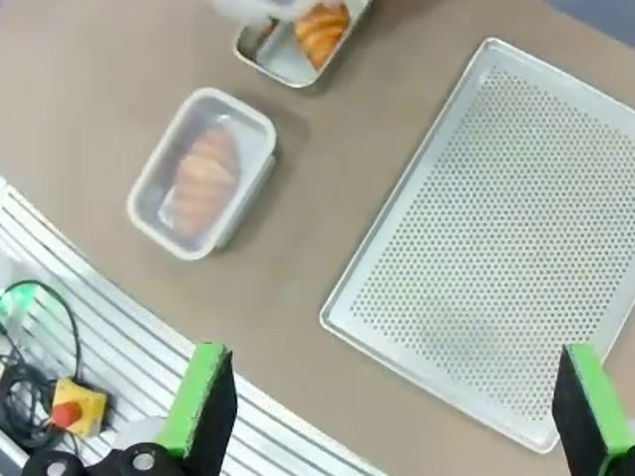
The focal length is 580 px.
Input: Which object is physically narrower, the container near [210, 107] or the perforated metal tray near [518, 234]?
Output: container
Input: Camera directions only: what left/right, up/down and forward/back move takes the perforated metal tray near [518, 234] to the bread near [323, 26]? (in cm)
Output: 23.0 to the left, 25.4 up, 3.6 forward
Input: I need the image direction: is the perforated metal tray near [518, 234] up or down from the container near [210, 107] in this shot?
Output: down
